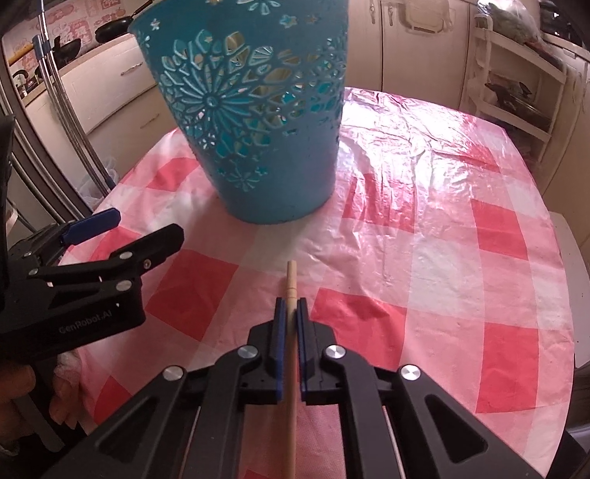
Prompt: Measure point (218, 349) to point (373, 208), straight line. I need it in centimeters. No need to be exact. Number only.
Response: 14

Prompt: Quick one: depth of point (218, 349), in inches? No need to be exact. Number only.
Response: 5

